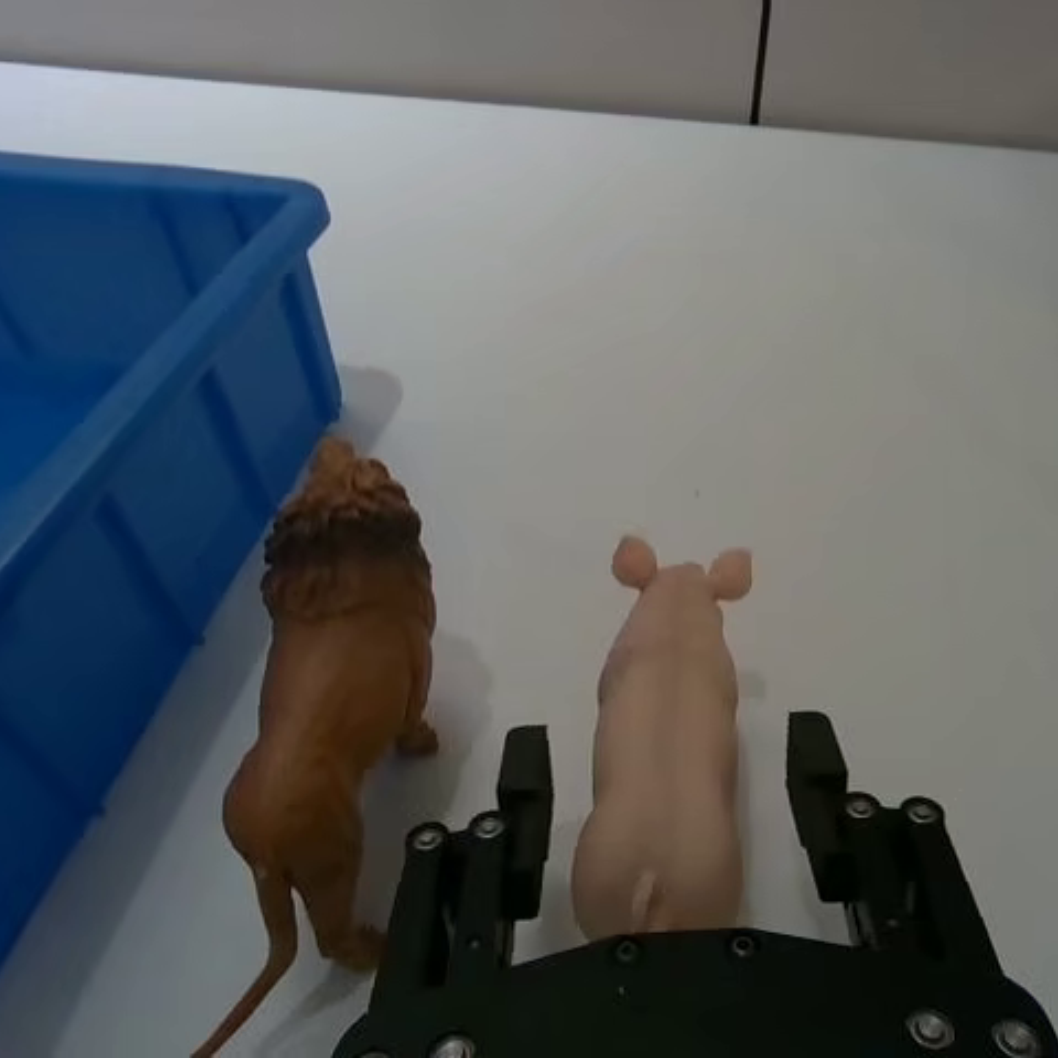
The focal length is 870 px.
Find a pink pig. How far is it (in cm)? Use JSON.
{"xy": [660, 843], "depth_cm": 15.1}
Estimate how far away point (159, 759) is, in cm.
20.3
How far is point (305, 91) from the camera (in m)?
0.480
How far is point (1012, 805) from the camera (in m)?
0.203
